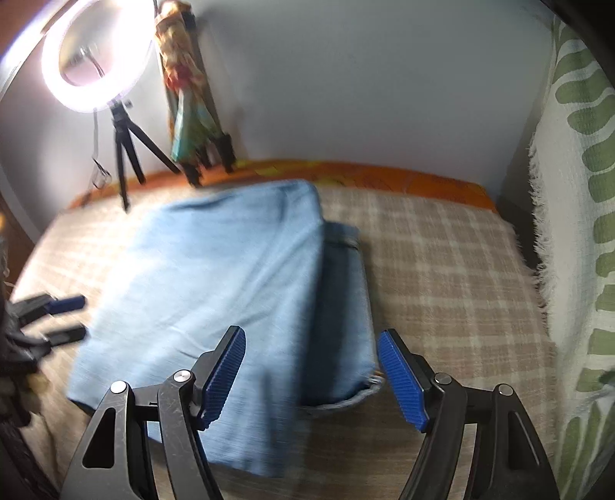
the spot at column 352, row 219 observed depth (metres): 0.276
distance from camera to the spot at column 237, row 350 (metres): 0.102
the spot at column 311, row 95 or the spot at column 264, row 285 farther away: spot at column 311, row 95
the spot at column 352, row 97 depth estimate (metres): 0.279
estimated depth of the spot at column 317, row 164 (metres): 0.372
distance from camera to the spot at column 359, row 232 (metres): 0.262
